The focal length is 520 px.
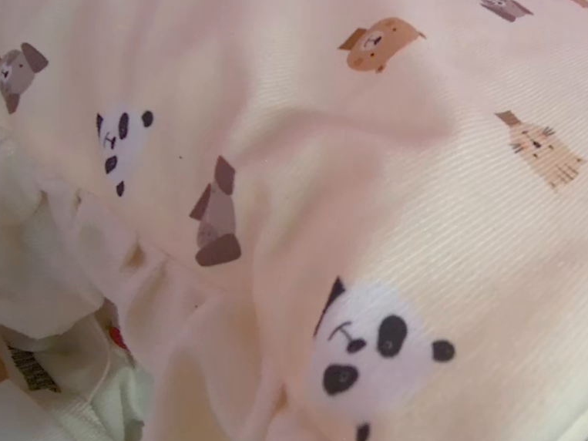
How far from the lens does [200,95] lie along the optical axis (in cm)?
16.8

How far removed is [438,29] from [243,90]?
0.203 feet

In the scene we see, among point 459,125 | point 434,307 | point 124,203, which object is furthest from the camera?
point 124,203

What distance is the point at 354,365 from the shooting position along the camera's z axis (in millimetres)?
91

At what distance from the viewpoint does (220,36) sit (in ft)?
0.568

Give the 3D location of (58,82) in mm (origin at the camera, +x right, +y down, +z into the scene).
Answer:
(-84, -49, 226)

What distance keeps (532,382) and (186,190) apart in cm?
11.1

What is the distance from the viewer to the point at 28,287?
262 mm

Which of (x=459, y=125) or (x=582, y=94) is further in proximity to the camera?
(x=582, y=94)

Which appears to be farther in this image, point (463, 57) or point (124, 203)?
point (124, 203)

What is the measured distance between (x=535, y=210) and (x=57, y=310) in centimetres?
22.2

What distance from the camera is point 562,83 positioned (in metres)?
0.148

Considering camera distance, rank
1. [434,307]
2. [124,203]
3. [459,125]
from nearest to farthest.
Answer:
[434,307], [459,125], [124,203]

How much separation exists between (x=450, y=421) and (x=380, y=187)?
0.155 ft

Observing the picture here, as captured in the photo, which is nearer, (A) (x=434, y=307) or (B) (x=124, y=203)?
(A) (x=434, y=307)

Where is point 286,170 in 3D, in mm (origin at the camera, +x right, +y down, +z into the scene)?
(-1, -11, 129)

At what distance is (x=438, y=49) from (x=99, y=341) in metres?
0.239

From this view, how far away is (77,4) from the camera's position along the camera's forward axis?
9.00 inches

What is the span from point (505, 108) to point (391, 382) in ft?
0.266

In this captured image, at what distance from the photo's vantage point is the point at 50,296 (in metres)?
0.265

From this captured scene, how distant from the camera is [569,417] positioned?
8.4 cm

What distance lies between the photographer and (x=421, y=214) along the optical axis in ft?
0.339

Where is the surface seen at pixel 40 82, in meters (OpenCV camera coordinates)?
(-0.092, -0.050, 0.233)
